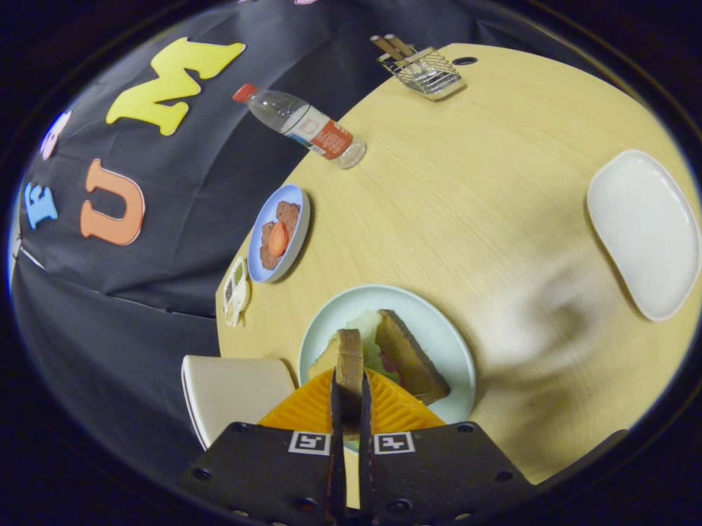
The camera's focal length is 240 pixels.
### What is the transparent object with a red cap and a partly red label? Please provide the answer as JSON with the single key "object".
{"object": "bottle"}

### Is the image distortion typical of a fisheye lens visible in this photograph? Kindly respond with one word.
Yes

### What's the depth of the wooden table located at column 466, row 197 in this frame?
about 20.7cm

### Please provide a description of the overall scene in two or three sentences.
A gripper with orange ribbed fingers is positioned over a round plate of food on a light wooden table. Other dishes, a bottle and a wire basket are arranged around the tabletop. Behind the table is dark fabric decorated with large colourful letters.

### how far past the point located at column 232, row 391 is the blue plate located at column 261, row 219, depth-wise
about 28.6cm

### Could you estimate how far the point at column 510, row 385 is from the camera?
about 12.1cm

